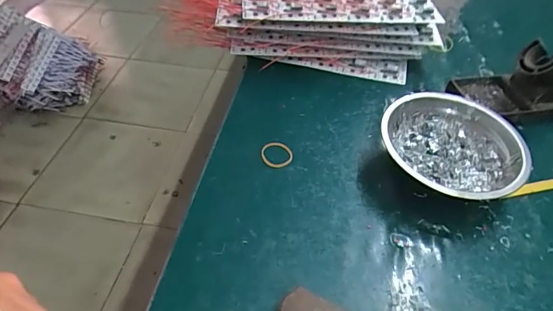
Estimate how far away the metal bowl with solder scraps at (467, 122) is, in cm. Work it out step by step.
Edges: (381, 117), (528, 179)
Real size ≈ 14.8 cm
Size in the image = √((528 − 381)² + (179 − 117)²) = 160 px
Focal length ≈ 390 px
Distance from the camera = focal length × real size ÷ size in the image = 390 × 14.8 ÷ 160 = 36.1 cm
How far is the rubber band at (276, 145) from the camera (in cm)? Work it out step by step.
Edges: (260, 155), (293, 155)
Real size ≈ 3.2 cm
Size in the image = 293 − 260 = 33 px
Distance from the camera = focal length × real size ÷ size in the image = 390 × 3.2 ÷ 33 = 37.8 cm
